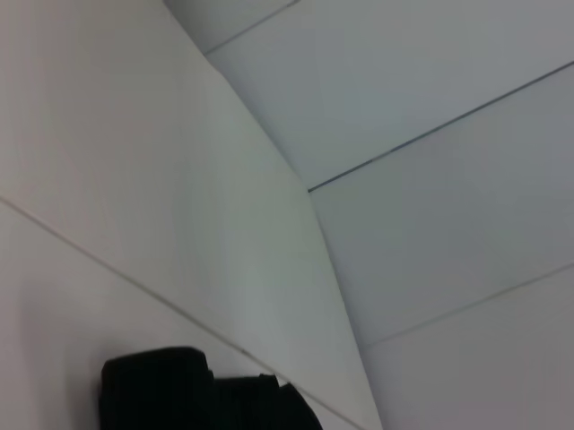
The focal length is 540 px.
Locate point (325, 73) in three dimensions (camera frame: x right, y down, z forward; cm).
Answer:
(8.3, -27.0, 102.1)

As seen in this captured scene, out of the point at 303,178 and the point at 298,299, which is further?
the point at 303,178

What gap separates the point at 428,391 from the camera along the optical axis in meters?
0.923

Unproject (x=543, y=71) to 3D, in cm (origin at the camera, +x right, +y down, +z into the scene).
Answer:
(51.0, -28.7, 107.4)

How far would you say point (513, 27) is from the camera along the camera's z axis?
1.008 meters

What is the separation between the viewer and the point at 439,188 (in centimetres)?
108.6

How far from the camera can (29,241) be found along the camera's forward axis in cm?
33.2

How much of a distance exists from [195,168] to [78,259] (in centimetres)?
29.0

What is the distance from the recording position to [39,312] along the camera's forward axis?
0.313 metres

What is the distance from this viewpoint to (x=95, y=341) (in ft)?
1.134

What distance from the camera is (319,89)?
41.00 inches

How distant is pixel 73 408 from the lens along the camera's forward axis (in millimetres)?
304

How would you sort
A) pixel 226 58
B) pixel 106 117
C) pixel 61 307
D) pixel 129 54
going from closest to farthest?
pixel 61 307
pixel 106 117
pixel 129 54
pixel 226 58

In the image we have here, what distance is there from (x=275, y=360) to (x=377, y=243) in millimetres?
539

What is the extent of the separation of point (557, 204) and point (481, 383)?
344 millimetres

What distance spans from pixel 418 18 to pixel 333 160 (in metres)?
0.332

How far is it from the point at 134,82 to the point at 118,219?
0.215m

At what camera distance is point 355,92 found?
105.9cm

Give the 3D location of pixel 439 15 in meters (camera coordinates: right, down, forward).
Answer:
(0.281, -0.359, 0.974)

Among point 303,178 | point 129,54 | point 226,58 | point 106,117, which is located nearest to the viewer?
point 106,117

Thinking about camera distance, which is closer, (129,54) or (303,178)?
(129,54)

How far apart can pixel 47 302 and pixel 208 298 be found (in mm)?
209

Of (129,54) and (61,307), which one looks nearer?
(61,307)
